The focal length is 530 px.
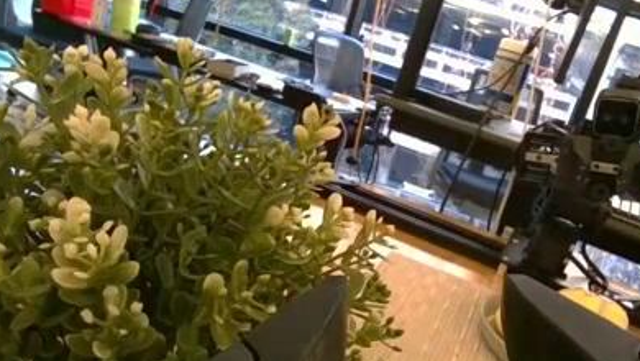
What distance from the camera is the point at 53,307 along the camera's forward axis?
13.5 centimetres

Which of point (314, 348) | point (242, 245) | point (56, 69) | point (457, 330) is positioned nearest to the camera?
point (314, 348)

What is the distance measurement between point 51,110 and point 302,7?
407.3 cm

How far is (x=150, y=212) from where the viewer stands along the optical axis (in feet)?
0.487

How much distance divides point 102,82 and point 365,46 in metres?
3.501

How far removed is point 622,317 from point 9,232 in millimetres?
575

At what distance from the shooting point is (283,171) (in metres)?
0.168

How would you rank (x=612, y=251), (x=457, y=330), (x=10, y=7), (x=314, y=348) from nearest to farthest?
(x=314, y=348)
(x=457, y=330)
(x=612, y=251)
(x=10, y=7)

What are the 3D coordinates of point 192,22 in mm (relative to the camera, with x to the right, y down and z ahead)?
(-984, -1245, 4400)

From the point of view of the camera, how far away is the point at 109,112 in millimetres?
164

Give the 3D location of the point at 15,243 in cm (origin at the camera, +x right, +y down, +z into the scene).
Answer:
(-7.8, 1.7, 14.5)

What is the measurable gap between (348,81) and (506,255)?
2896mm

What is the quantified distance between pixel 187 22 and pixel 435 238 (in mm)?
4040

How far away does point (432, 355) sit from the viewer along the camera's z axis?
477 millimetres

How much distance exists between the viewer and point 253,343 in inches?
2.88

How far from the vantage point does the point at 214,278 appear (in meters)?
0.142

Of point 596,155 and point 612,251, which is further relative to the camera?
point 612,251

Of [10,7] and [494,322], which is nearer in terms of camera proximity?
[494,322]

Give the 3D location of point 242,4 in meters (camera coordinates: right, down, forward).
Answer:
(-0.578, -1.344, 4.225)

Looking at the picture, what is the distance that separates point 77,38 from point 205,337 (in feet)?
10.560

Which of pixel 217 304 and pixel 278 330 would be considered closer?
pixel 278 330

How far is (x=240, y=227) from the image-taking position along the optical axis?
0.508ft

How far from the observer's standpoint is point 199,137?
164 millimetres
